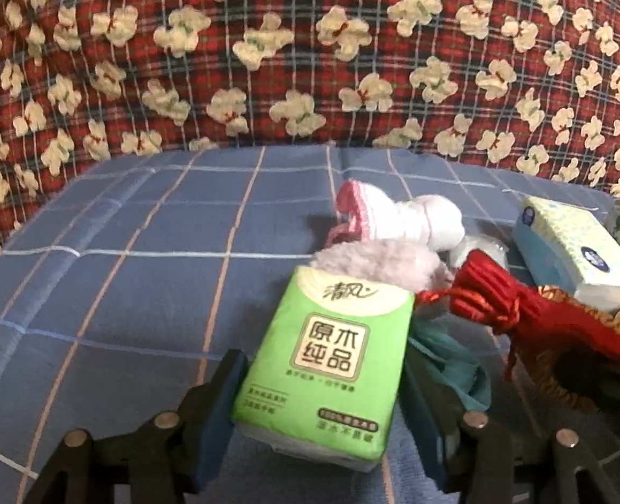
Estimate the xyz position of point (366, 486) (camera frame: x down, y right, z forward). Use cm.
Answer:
(9.9, 2.3, 11.2)

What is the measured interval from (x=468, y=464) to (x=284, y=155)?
41.5 cm

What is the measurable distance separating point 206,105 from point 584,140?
26.93 inches

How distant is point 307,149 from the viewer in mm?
447

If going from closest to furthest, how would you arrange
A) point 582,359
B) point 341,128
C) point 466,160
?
point 582,359 → point 341,128 → point 466,160

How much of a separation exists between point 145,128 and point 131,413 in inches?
17.13

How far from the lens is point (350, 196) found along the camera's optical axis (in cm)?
21.5

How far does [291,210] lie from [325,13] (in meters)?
0.267

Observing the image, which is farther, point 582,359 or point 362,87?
point 362,87

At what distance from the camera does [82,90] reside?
0.375m

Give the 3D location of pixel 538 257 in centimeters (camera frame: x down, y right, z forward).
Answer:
(0.2, 19.2, 22.7)

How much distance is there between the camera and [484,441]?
0.061 meters

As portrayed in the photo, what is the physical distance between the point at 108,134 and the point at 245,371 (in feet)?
1.642

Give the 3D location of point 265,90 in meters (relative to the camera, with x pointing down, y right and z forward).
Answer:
(-0.217, -0.061, 0.400)

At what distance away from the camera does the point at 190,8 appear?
31.1 cm

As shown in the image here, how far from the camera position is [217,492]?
0.349ft

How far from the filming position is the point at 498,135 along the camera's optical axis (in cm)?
45.9

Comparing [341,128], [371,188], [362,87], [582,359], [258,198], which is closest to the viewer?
[582,359]

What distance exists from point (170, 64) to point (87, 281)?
0.312 m

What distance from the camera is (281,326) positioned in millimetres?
110

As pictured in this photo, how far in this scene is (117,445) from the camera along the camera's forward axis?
63 millimetres

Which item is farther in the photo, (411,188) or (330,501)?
(411,188)

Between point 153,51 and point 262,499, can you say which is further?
point 153,51
